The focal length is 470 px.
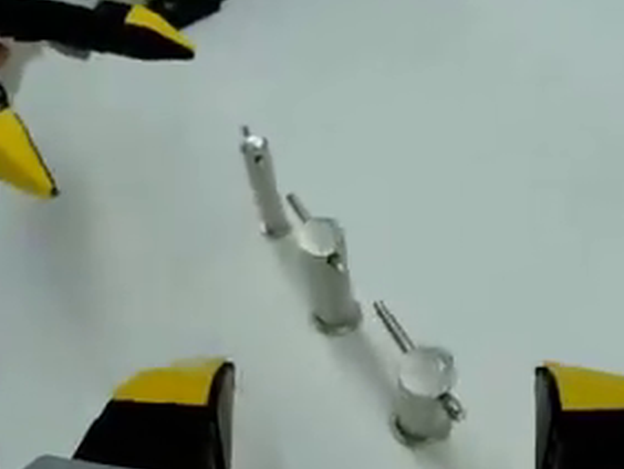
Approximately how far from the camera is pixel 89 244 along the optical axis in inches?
11.54

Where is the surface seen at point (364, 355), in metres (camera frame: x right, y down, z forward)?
(0.024, 0.059, 0.222)

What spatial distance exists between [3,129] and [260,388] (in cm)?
16.9

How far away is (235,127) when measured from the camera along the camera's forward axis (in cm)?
35.4

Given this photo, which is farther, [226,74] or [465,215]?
[226,74]

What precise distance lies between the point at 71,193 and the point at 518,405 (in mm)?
329

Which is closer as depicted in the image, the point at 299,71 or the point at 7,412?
the point at 7,412

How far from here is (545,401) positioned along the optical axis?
0.090 meters

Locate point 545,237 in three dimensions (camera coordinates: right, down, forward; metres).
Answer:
(0.134, 0.005, 0.247)

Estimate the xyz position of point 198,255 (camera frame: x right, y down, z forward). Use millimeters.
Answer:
(-68, 14, 276)

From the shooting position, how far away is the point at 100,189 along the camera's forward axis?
0.327 m

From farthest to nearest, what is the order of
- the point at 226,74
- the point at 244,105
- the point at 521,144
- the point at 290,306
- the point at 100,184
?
the point at 226,74
the point at 244,105
the point at 100,184
the point at 521,144
the point at 290,306

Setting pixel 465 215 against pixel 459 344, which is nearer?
pixel 459 344

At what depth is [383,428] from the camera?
0.647ft

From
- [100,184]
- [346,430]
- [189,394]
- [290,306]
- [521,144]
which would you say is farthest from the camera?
[100,184]

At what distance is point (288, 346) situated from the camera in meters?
0.231

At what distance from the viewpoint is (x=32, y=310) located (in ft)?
0.859

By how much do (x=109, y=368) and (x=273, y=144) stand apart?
0.190 m

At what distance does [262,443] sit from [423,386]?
3.69 inches

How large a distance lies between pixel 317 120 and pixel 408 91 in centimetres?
7.8

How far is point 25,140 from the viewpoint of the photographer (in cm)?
17.9

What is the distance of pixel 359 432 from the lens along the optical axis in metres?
0.198

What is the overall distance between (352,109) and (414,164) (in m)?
0.079
